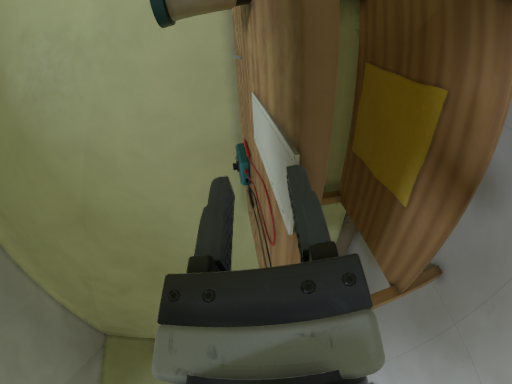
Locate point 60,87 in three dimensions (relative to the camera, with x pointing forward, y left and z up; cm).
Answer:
(49.6, 68.6, 36.7)

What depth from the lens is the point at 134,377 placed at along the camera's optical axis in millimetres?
1567

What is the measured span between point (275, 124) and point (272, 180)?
0.222 ft

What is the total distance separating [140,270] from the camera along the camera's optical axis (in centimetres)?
114.0

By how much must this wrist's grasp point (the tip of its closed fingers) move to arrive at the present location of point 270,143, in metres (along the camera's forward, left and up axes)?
(0.089, -0.013, 0.043)

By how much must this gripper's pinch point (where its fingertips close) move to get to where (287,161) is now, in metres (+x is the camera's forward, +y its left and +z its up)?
(0.033, -0.022, 0.016)

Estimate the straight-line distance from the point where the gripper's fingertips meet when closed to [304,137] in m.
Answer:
0.04

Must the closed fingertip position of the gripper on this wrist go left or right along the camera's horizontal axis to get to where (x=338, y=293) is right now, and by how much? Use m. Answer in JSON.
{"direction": "right", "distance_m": 0.023}

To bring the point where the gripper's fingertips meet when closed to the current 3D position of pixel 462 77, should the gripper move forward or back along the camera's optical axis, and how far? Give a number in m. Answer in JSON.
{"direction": "forward", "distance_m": 0.121}

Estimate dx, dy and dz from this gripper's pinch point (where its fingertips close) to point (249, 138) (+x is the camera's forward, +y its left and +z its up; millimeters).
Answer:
(338, 16, 109)

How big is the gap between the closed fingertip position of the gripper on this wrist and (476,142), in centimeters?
44.3

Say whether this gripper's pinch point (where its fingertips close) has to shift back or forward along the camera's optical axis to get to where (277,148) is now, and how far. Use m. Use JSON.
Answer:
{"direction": "forward", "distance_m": 0.060}

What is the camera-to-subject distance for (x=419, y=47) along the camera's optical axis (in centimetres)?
33.3

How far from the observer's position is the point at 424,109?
0.38m

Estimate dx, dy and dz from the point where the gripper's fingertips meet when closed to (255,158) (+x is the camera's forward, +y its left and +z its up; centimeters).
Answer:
(27.6, 0.3, 5.6)

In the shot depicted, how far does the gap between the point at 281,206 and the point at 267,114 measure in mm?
93

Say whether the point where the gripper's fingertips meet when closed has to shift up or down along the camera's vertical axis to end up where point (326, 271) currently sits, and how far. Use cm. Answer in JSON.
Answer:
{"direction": "down", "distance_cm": 3.1}

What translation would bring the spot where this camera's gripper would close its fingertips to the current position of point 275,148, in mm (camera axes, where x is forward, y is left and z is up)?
(69, -16, 33)

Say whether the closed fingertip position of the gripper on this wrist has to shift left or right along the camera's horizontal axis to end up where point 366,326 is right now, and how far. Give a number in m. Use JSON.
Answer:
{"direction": "right", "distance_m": 0.028}

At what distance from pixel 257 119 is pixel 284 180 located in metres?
0.14
